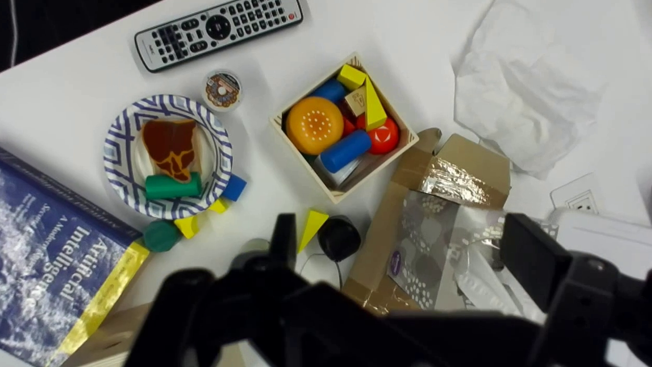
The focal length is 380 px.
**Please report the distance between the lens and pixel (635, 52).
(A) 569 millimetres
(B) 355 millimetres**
A

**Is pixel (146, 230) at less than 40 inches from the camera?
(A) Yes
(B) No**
A

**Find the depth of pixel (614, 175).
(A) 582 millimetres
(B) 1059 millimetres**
A

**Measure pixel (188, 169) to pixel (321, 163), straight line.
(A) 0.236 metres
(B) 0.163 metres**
B

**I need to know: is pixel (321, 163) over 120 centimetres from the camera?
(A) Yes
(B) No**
B

